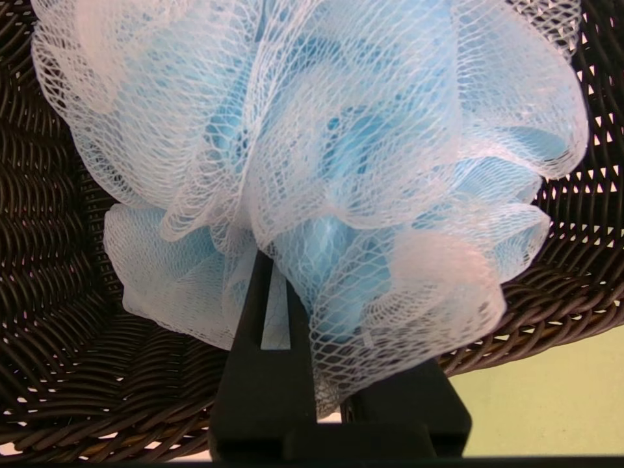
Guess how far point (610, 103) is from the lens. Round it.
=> The depth is 20 centimetres.
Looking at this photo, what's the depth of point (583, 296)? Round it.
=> Roughly 18 centimetres.
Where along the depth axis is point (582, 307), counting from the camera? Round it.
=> 17 centimetres.
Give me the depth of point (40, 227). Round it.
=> 18 centimetres, roughly.
